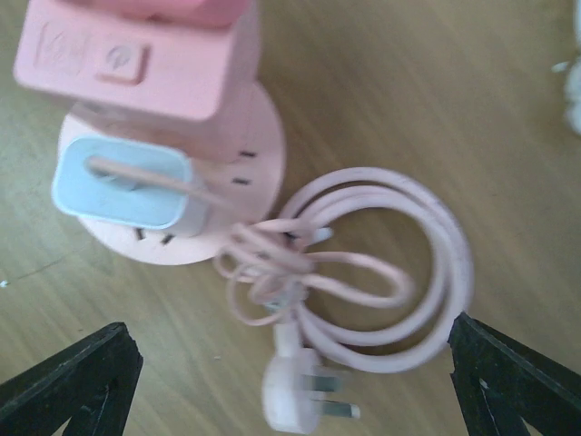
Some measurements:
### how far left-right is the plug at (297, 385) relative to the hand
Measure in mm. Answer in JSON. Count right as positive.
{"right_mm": 2}

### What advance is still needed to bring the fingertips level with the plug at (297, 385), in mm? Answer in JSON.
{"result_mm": 37}

